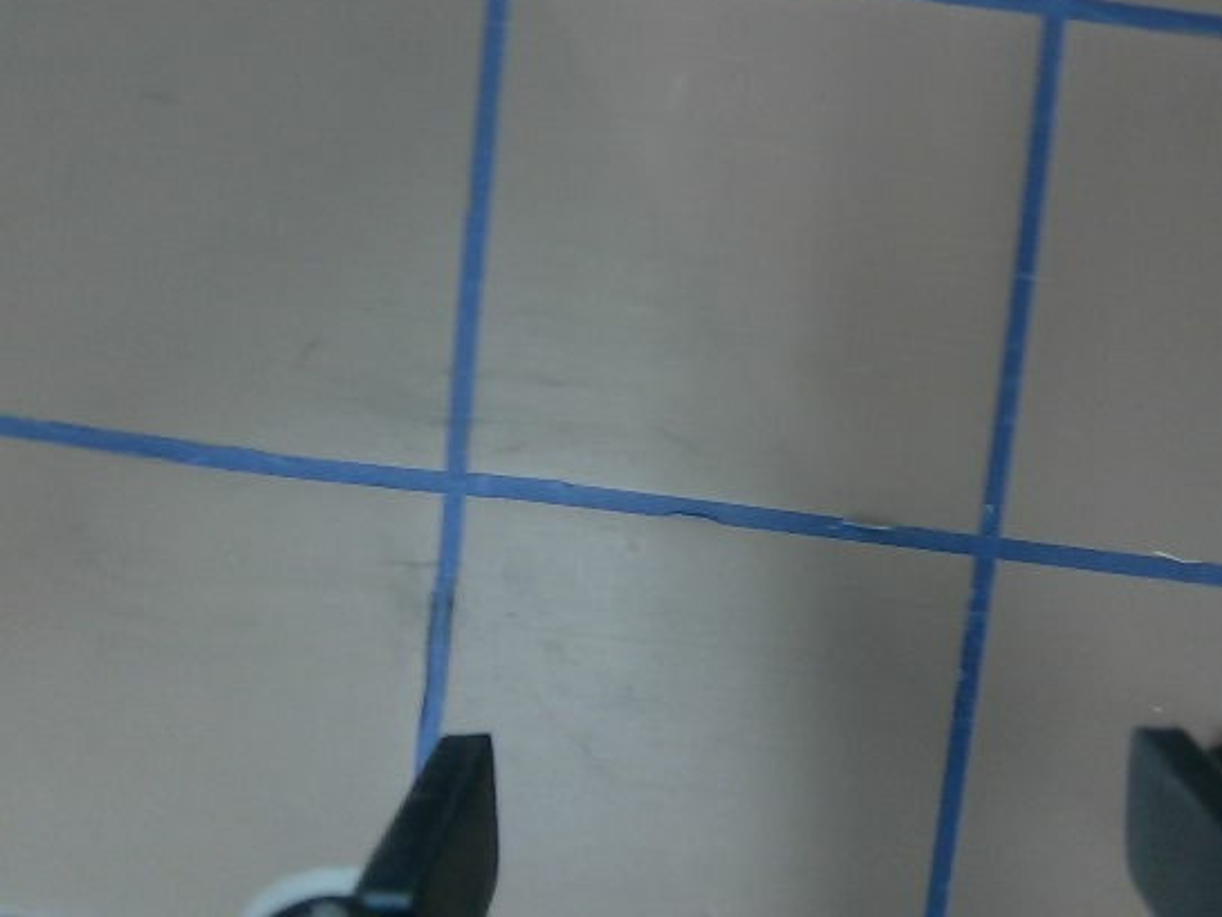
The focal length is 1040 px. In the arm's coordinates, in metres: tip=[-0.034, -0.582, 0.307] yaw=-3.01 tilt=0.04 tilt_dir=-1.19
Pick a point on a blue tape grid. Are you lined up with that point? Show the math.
Blue tape grid: at (1059, 7)
Going straight down, the gripper lands at: (758, 465)
Gap right in the picture: about 0.131 m
Gap up in the picture: about 0.199 m
Picture right, in the arm's axes = (cos(yaw), sin(yaw)) = (cos(-3.01), sin(-3.01)) = (-0.991, -0.131)
Picture up, in the arm's axes = (-sin(yaw), cos(yaw)) = (0.131, -0.991)
Move = gap right * picture right + gap up * picture up = 0.131 * (-0.991, -0.131) + 0.199 * (0.131, -0.991) = (-0.104, -0.214) m
Target = tip + move = (-0.034, -0.582) + (-0.104, -0.214) = (-0.138, -0.796) m
Distance to move = sqrt((-0.104)^2 + (-0.214)^2) = 0.238 m
Lined up (within 0.02 m)? 0.238 >= 0.02, so no
